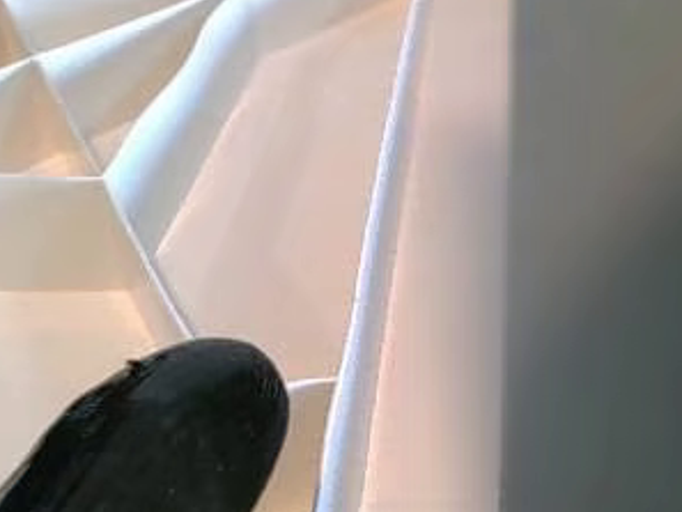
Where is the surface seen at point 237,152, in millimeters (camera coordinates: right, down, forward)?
(-27, -27, 253)

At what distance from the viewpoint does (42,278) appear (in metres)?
0.20

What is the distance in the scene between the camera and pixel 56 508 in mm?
67

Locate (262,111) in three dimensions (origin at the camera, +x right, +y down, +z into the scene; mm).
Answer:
(-22, -42, 275)

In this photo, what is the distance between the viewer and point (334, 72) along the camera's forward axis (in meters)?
0.29

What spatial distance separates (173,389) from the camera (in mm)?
81

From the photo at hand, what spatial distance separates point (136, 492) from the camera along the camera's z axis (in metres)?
0.07

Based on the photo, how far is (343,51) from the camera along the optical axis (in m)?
0.31

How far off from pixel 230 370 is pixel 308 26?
0.25 meters

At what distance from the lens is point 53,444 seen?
0.07 m

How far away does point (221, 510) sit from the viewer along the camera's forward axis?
82mm

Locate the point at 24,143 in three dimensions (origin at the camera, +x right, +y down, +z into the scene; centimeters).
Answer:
(-8.0, -2.9, 25.4)

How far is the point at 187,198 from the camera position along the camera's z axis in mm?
232
